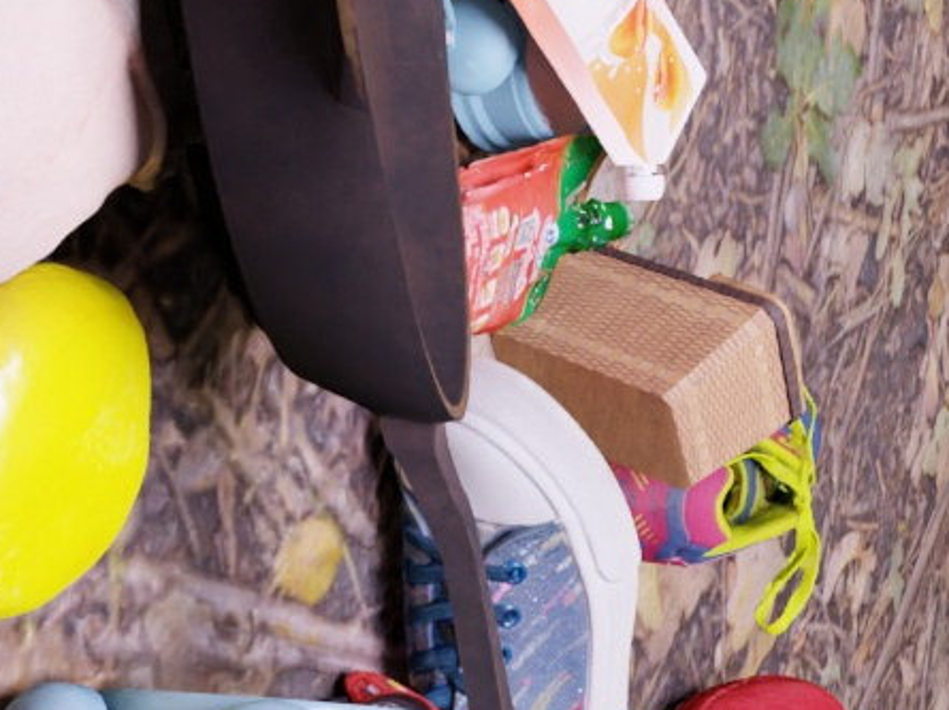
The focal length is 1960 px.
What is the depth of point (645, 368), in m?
0.726
